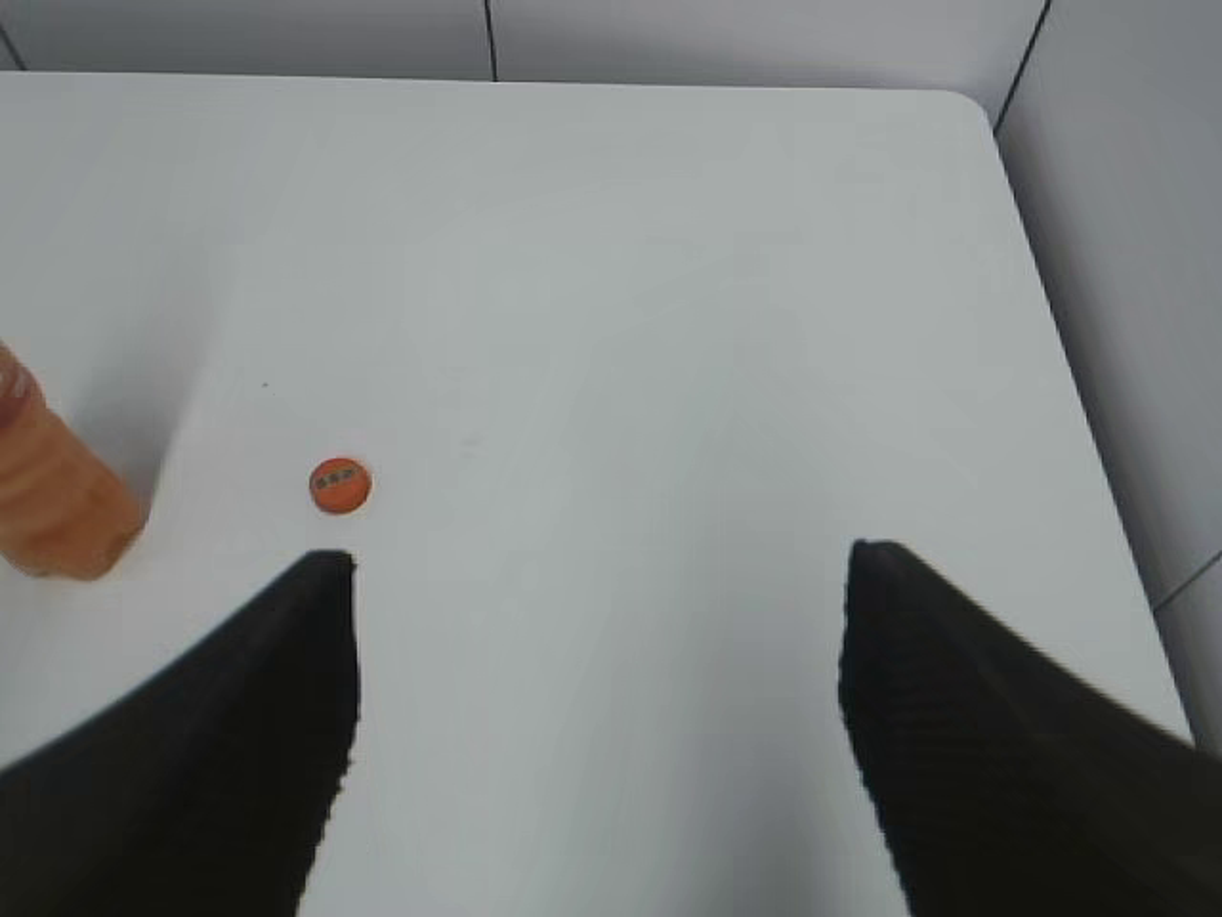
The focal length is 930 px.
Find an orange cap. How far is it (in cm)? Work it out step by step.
Position in the image: (340, 486)
Opposite edges: (319, 465), (360, 505)
Span in the image = √((360 - 319)² + (505 - 465)²) = 57 px
Physical span ≈ 3.1 cm
Depth = focal length × physical span / span in the image = 930 × 3.1 / 57 = 50.6 cm
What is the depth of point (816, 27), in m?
0.690
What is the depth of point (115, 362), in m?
0.544
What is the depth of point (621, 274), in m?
0.582
